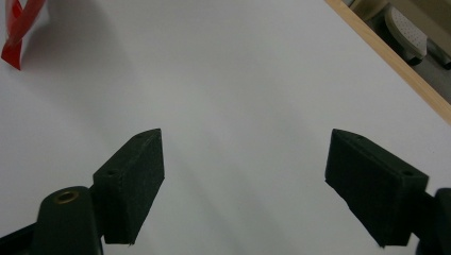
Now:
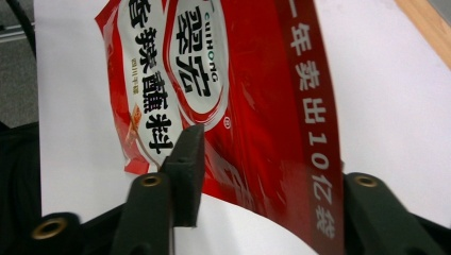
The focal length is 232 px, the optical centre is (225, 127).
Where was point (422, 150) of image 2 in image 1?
[312, 45]
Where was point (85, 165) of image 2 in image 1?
out of view
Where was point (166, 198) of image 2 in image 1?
on the gripper
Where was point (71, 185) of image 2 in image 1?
out of view
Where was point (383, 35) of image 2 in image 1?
out of view
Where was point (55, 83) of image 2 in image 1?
out of view
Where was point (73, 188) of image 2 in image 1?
out of view
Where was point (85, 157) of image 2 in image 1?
out of view
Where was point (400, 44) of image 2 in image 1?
out of view
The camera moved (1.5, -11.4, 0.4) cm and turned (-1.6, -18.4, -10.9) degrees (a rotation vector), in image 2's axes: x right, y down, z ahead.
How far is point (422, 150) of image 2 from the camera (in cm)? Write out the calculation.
Same point in image 1: (312, 45)
Lens distortion: small
Without the rotation = (312, 45) rotated by (1.6, 18.4, 10.9) degrees = (434, 49)
Parallax in y = 49 - 150 = -101 px
Pixels from centre = 49 - 127 = -78 px
Depth = (focal length × move down - pixels from centre × move ahead) / parallax = (232 × (-11.4) - (-78) × 0.4) / (-101) = (-2644.8 - (-31.2)) / (-101) = -2613.6 / (-101) = 25.9 cm
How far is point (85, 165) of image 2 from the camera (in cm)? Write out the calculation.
Same point in image 1: out of view, so can't triangulate
Depth ≈ 22.7 cm
